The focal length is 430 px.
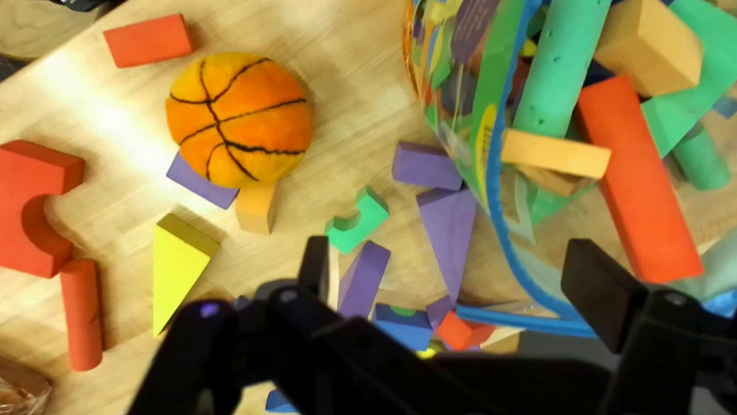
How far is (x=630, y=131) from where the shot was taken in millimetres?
302

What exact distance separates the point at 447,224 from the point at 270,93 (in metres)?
0.242

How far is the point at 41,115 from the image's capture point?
1.579 ft

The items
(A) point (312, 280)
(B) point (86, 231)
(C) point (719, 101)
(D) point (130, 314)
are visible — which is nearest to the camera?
(A) point (312, 280)

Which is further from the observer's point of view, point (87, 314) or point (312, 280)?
point (87, 314)

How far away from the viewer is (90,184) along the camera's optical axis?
0.511 metres

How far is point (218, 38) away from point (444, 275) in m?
0.367

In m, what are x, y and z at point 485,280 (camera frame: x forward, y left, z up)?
(0.565, -0.155, -0.096)

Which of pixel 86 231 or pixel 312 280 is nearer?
pixel 312 280

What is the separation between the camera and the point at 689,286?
31.2 centimetres

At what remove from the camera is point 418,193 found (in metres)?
0.520

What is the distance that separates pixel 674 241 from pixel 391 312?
33.5 centimetres

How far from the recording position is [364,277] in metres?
0.522

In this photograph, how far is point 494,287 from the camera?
0.568m

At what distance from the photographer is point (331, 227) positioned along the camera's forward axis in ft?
1.649

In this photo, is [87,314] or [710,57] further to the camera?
[87,314]

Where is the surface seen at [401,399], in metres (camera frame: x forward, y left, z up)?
(0.073, -0.006, -0.033)

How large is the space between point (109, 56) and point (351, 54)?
25.9cm

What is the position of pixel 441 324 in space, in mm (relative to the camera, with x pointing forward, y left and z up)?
(530, -91, -145)

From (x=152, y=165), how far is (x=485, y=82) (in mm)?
423

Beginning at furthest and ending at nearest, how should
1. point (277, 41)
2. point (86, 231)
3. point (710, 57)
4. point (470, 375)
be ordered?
point (86, 231), point (277, 41), point (710, 57), point (470, 375)

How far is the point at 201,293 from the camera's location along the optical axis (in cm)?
56.6

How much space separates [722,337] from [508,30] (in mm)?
146
